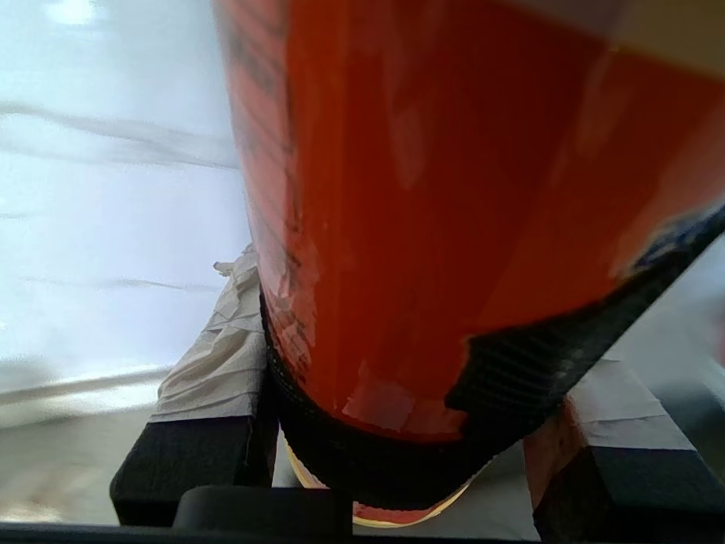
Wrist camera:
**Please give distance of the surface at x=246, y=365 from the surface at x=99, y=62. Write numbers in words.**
Two hundred thirty-six millimetres

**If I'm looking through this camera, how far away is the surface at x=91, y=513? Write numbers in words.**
Four hundred thirty-four millimetres

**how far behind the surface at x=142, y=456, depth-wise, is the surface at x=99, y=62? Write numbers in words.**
One hundred eighty-one millimetres

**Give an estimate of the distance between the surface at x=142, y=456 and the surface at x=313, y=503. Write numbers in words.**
Thirty millimetres

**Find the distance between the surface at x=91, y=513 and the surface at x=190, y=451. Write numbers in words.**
Four hundred fifty-two millimetres

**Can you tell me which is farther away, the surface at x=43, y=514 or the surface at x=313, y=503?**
The surface at x=43, y=514

